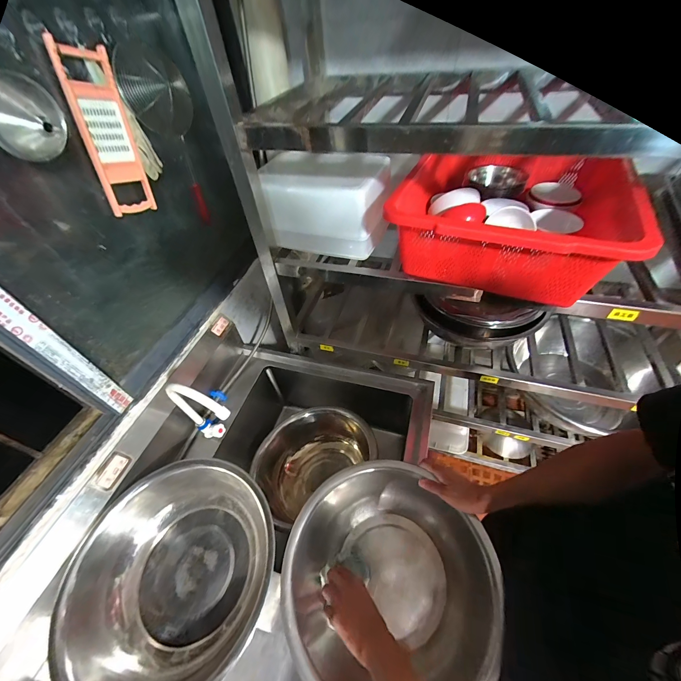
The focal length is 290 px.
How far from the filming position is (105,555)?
555 millimetres

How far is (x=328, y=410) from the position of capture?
38.44 inches

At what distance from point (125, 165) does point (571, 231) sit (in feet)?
3.26

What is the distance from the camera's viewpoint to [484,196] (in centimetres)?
78.8

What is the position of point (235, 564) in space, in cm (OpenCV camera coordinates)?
(-23.0, 48.9, 64.1)

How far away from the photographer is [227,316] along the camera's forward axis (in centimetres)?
99.1

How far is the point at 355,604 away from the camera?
50.7 centimetres

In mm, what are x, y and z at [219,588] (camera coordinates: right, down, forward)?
(-254, 521, 618)

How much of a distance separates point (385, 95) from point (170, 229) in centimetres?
72.5

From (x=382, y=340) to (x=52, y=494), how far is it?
1031 millimetres

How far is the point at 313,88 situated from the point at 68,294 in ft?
2.64

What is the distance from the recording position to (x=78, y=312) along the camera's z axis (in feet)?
1.94

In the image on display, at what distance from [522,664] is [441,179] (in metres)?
1.05

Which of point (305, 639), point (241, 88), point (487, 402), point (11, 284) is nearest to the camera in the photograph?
point (11, 284)

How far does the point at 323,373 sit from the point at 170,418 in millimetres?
464

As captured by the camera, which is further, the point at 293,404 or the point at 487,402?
the point at 487,402

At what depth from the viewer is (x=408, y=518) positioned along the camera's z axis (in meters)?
0.67

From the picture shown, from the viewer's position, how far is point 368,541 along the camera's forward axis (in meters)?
0.65

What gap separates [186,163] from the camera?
755mm

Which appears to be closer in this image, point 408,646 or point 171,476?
point 408,646

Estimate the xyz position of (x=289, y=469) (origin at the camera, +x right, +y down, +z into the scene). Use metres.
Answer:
(-0.149, 0.375, 0.855)

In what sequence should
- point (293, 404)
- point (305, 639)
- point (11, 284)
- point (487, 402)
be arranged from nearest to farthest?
1. point (11, 284)
2. point (305, 639)
3. point (293, 404)
4. point (487, 402)

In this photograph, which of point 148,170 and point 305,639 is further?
point 148,170
